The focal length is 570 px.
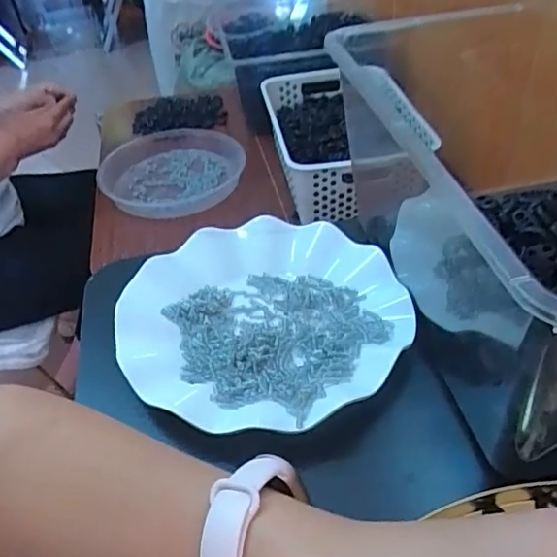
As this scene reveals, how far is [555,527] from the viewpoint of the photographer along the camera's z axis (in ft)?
0.597

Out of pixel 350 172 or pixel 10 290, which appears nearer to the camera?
pixel 350 172

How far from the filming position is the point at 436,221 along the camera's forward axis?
438 millimetres

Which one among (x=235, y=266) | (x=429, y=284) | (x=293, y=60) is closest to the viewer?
(x=429, y=284)

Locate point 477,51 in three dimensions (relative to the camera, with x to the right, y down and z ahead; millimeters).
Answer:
(350, -398, 994)

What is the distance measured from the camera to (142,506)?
0.225 metres

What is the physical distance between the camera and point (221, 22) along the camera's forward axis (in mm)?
1520

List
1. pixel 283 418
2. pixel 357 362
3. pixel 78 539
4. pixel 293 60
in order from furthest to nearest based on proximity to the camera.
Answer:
pixel 293 60, pixel 357 362, pixel 283 418, pixel 78 539

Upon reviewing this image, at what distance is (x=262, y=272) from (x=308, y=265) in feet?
0.111

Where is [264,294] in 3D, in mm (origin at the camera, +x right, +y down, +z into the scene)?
(-10, 11, 403)

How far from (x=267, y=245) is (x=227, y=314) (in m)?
0.069

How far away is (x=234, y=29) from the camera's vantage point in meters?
1.527

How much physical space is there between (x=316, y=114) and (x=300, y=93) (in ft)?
0.285

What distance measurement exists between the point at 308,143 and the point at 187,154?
267 mm

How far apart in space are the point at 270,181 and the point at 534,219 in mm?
807

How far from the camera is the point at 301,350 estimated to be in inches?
13.98

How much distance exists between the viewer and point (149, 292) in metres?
0.393

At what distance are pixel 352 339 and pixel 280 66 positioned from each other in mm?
745

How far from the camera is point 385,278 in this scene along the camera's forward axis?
383 mm

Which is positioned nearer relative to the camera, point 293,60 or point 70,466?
point 70,466

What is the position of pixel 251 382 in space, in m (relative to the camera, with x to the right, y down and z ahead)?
(-0.016, 0.062, 0.334)

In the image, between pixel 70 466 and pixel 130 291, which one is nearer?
pixel 70 466

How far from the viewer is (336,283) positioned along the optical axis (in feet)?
1.313
